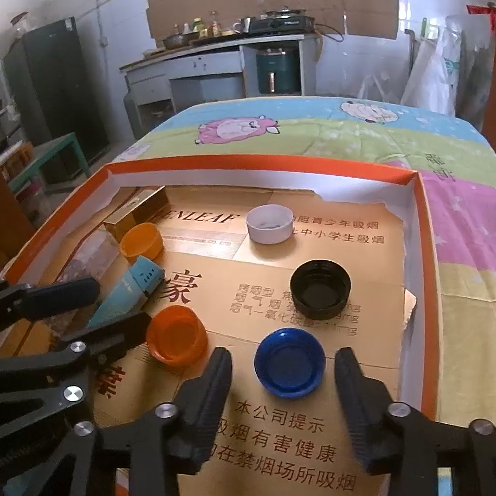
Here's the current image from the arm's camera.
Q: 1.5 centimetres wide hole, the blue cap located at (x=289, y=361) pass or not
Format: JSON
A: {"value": false}
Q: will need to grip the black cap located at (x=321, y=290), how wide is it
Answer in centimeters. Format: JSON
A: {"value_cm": 3.0}
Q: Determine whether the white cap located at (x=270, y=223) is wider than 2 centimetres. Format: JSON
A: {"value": true}
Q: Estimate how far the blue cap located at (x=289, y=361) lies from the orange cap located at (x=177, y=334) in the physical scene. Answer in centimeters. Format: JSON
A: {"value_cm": 6.0}
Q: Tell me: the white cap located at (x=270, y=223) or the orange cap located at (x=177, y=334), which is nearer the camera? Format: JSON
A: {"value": "orange cap"}
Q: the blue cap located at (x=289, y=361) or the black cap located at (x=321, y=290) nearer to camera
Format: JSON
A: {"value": "blue cap"}
